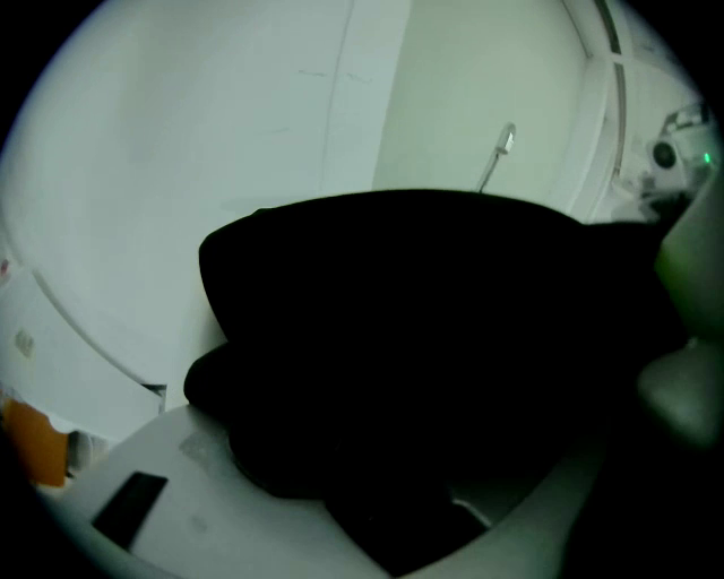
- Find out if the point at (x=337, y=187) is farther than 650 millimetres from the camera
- no
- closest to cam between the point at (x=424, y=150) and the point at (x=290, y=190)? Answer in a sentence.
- Depth-wise, of the point at (x=424, y=150) and the point at (x=290, y=190), the nearer is the point at (x=290, y=190).
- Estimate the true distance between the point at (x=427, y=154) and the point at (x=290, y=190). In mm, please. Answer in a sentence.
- A straight line from the point at (x=427, y=154) to the point at (x=290, y=190) would be 420 millimetres long.
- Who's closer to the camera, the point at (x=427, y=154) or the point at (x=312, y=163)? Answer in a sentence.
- Between the point at (x=427, y=154) and the point at (x=312, y=163), the lens is nearest to the point at (x=312, y=163).
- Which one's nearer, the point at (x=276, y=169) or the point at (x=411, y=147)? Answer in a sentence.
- When the point at (x=276, y=169) and the point at (x=411, y=147) are compared by distance to the camera, the closer is the point at (x=276, y=169).
